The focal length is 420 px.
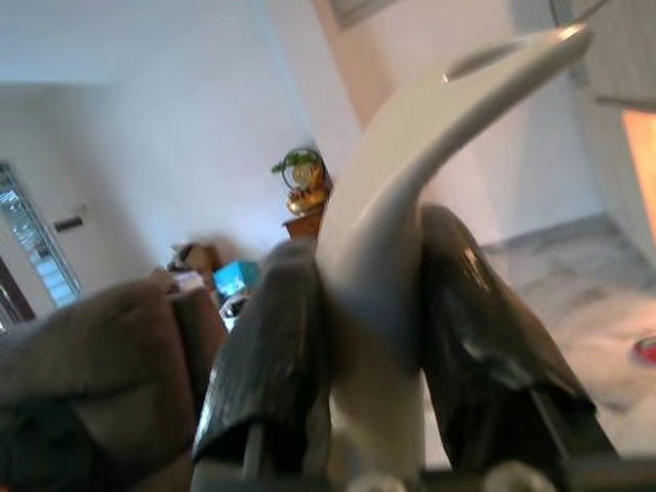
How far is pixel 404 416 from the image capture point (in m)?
0.081

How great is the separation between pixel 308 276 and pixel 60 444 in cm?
100.2

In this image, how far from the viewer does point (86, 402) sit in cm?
88.0

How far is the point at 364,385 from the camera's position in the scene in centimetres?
8.0

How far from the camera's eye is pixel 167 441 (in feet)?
2.765

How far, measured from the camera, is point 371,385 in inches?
3.12

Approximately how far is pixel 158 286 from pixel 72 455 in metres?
0.354

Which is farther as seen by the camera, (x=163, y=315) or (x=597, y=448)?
(x=163, y=315)

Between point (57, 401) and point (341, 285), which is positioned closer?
point (341, 285)

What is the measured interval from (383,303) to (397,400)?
0.022 meters

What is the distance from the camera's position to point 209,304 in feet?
3.186

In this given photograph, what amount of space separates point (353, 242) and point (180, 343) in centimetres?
92.1

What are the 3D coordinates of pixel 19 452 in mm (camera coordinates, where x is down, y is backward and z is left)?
(418, -821, 611)

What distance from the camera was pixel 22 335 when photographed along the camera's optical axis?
91.3cm

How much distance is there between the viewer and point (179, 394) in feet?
2.839

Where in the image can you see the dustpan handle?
(410, 144)

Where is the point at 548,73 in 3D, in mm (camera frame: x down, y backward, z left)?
(-27, -67, -36)

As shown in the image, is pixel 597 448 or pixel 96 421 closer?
pixel 597 448
